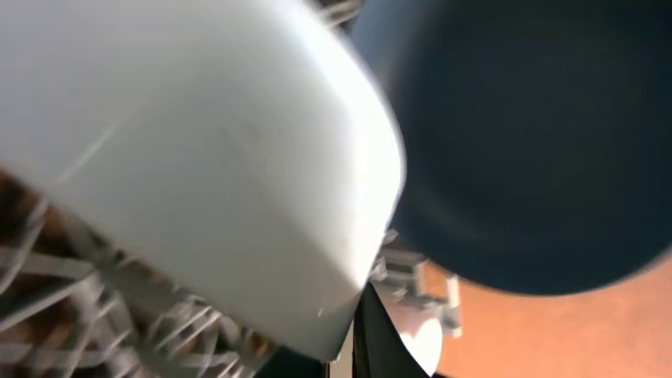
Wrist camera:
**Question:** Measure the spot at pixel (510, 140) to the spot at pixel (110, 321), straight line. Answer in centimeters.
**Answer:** 27.5

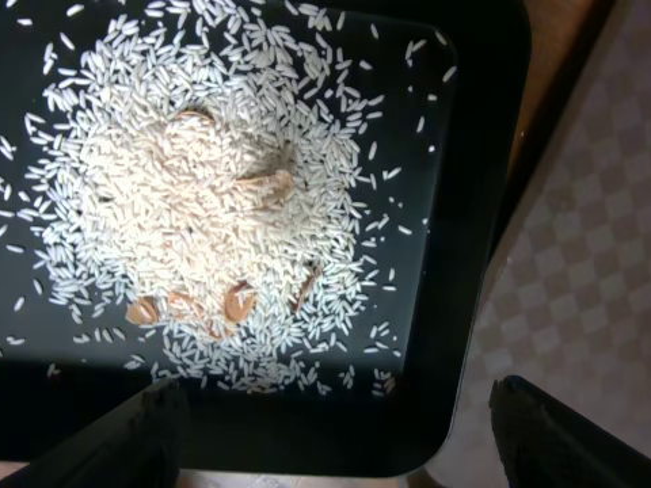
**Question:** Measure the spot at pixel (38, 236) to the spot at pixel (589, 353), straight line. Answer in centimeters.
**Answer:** 25.3

